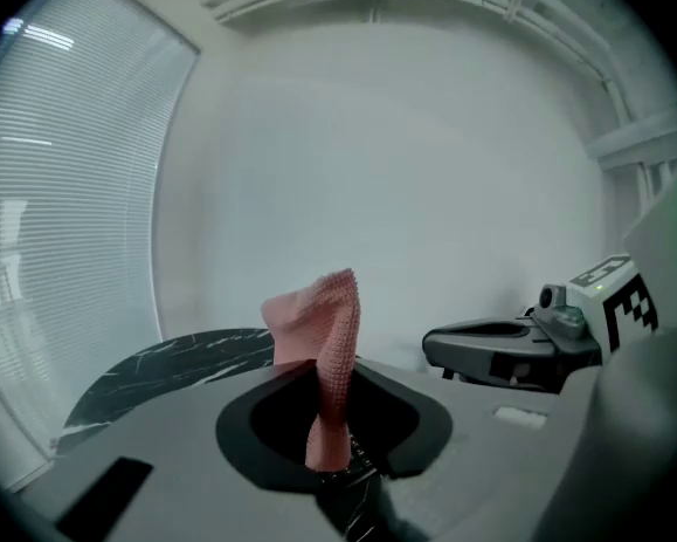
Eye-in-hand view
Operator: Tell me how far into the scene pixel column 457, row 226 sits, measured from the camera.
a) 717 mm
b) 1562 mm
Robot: a
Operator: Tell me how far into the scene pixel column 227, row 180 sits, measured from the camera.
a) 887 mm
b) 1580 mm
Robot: a
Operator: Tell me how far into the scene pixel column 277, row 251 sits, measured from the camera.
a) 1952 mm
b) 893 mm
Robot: b
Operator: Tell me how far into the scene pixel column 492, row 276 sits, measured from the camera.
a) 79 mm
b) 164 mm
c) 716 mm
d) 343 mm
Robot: c
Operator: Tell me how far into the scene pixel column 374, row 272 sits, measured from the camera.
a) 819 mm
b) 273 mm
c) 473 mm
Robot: a
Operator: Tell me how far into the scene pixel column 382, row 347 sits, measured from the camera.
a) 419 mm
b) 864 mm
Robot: b
